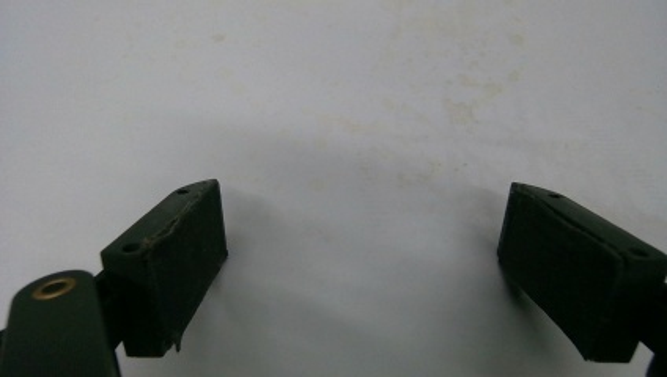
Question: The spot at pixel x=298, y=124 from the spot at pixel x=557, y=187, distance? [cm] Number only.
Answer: 9.8

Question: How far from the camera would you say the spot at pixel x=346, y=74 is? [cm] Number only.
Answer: 14.2

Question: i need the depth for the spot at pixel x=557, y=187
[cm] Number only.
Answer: 12.2

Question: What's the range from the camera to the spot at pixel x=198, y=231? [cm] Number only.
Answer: 7.8

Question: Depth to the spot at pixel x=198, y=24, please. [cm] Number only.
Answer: 15.3

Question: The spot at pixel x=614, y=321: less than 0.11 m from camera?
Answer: yes

